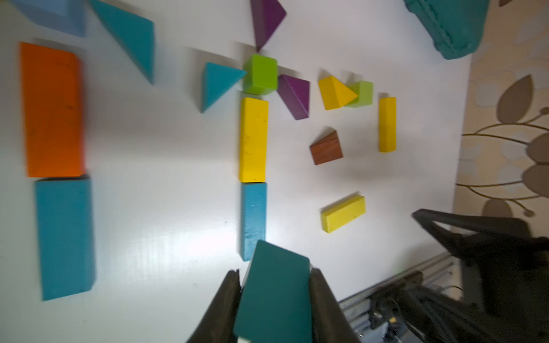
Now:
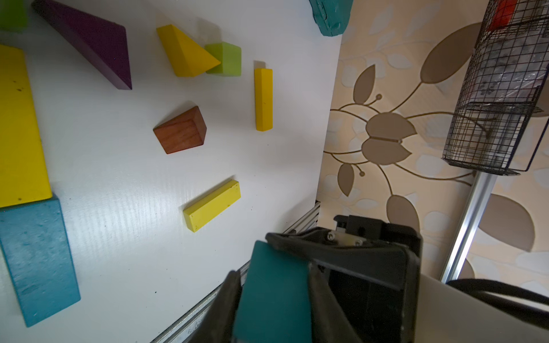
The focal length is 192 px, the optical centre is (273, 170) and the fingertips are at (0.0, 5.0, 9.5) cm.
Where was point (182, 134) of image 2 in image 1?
[329, 149]
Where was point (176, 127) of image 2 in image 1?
[325, 144]
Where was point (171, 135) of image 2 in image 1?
[321, 150]
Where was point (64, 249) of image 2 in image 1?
[264, 217]
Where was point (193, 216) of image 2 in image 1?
[328, 218]
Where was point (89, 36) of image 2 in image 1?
[296, 89]
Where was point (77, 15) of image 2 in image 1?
[293, 79]
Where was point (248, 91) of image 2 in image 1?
[374, 117]
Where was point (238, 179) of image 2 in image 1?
[363, 195]
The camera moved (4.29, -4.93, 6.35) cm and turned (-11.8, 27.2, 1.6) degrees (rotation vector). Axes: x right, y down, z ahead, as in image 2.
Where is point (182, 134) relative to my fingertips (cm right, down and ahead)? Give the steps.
Same point in image 1: (329, 149)
Lens distortion: small
Without the rotation = (329, 149) rotated by (11.8, -27.2, -1.6) degrees = (235, 107)
Parallax in x = 235 - 182 = 53 px
Pixels from centre = 235 - 273 = -38 px
Depth = (focal length × move right - pixels from centre × move ahead) / parallax = (192 × 4.29 - (-38) × 6.35) / 53 = (823.68 - (-241.3)) / 53 = 1064.98 / 53 = 20.1 cm
Right of the camera ≈ -9.6 cm
Down from the camera ≈ -3.6 cm
From the fingertips = (right, down, depth) - fingertips = (-9.6, -3.6, 20.1) - (0.0, 5.0, 9.5) = (-9.6, -8.6, 10.6) cm
Between the fingers? no
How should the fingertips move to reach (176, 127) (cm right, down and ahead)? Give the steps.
Same point in image 1: (325, 144)
Lens distortion: small
Without the rotation = (325, 144) rotated by (11.8, -27.2, -1.6) degrees = (231, 102)
Parallax in x = 231 - 176 = 55 px
Pixels from centre = 231 - 273 = -42 px
Depth = (focal length × move right - pixels from centre × move ahead) / parallax = (192 × 4.29 - (-42) × 6.35) / 55 = (823.68 - (-266.7)) / 55 = 1090.38 / 55 = 19.8 cm
Right of the camera ≈ -10.1 cm
Down from the camera ≈ -4.2 cm
From the fingertips = (right, down, depth) - fingertips = (-10.1, -4.2, 19.8) - (0.0, 5.0, 9.5) = (-10.1, -9.2, 10.3) cm
Between the fingers? no
